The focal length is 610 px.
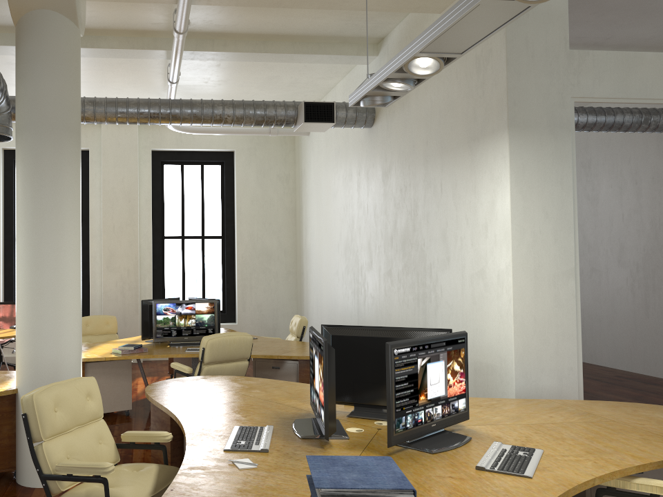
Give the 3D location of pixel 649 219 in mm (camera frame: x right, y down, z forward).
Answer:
(4688, -437, 10355)

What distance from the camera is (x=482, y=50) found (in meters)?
5.62

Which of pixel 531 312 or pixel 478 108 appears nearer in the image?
pixel 531 312

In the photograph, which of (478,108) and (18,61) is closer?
(18,61)

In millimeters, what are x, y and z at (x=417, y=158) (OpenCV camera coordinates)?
(884, -956, 6818)

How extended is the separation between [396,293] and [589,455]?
415 centimetres

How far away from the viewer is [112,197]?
34.8 ft

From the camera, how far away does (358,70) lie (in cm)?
854

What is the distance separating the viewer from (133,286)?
1066 centimetres

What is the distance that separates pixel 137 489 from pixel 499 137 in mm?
3938

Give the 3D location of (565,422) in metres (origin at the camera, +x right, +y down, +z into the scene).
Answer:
(1.35, 1.02, 3.93)

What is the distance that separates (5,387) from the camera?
4.44 m

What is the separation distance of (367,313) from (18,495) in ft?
16.5

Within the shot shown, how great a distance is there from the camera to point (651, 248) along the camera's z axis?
10323 millimetres

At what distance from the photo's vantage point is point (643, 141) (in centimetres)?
1047

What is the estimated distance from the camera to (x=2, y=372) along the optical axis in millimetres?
5122

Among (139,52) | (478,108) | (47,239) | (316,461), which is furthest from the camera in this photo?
(139,52)

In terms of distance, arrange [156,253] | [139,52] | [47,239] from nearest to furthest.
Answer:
[47,239] → [139,52] → [156,253]

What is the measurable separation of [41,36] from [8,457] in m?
3.34

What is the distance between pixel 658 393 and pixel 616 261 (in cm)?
269

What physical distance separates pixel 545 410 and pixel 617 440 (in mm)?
699

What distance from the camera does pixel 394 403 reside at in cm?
309
